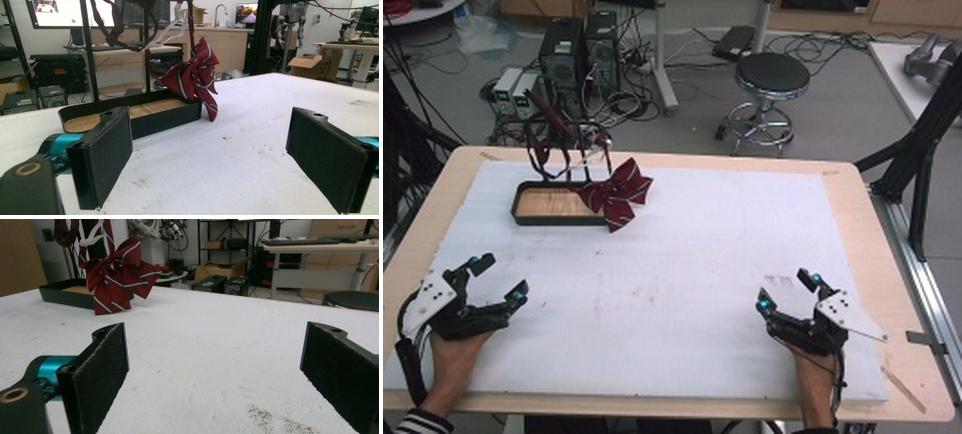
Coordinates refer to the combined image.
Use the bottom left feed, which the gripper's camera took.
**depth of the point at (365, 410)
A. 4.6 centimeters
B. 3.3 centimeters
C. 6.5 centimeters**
C

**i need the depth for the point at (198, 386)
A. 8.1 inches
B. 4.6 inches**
A

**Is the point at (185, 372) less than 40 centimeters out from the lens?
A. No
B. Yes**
B

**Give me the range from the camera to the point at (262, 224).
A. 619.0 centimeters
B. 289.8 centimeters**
B

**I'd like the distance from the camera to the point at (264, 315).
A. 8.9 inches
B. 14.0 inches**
B

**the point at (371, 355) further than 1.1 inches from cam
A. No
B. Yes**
B

